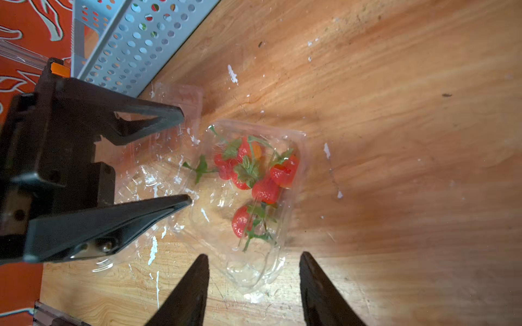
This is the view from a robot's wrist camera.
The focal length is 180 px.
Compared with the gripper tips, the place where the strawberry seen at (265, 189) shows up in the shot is higher.
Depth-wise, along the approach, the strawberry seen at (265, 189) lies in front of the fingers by 0.07 meters.
